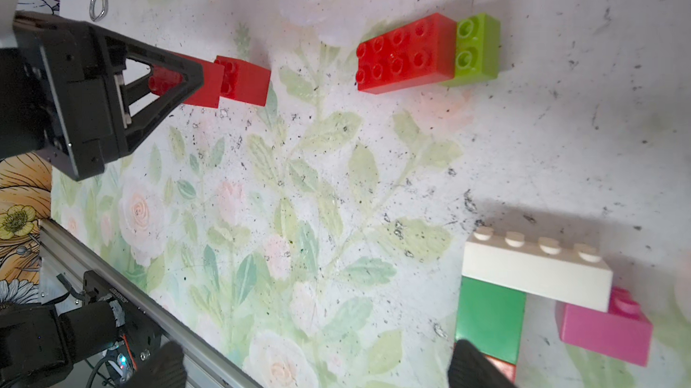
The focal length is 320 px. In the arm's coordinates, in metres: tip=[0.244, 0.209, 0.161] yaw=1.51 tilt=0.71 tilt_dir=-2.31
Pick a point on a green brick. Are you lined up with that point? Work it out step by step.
Green brick: at (490, 311)
Where the gripper would land if lowered vertically: (438, 243)
Gap right in the image ≈ 0.035 m
Gap up in the image ≈ -0.023 m
Image right, in the arm's axes = (cos(yaw), sin(yaw)) = (cos(1.51), sin(1.51)) = (0.061, 0.998)
Image up, in the arm's axes = (-sin(yaw), cos(yaw)) = (-0.998, 0.061)
Move = gap right * image right + gap up * image up = 0.035 * (0.061, 0.998) + (-0.023) * (-0.998, 0.061) = (0.025, 0.034) m
Goal = tip + move = (0.244, 0.209) + (0.025, 0.034) = (0.269, 0.243) m
Distance to move = sqrt(0.025^2 + 0.034^2) = 0.042 m
Lined up (within 0.02 m)? 0.042 >= 0.02, so no
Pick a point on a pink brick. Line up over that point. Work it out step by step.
Pink brick: at (616, 332)
Where the gripper would land if lowered vertically: (438, 243)
Gap right in the image ≈ 0.087 m
Gap up in the image ≈ -0.020 m
Image right, in the arm's axes = (cos(yaw), sin(yaw)) = (cos(1.51), sin(1.51)) = (0.061, 0.998)
Image up, in the arm's axes = (-sin(yaw), cos(yaw)) = (-0.998, 0.061)
Move = gap right * image right + gap up * image up = 0.087 * (0.061, 0.998) + (-0.020) * (-0.998, 0.061) = (0.025, 0.086) m
Goal = tip + move = (0.244, 0.209) + (0.025, 0.086) = (0.269, 0.295) m
Distance to move = sqrt(0.025^2 + 0.086^2) = 0.090 m
Already lined up (within 0.02 m)? 0.090 >= 0.02, so no
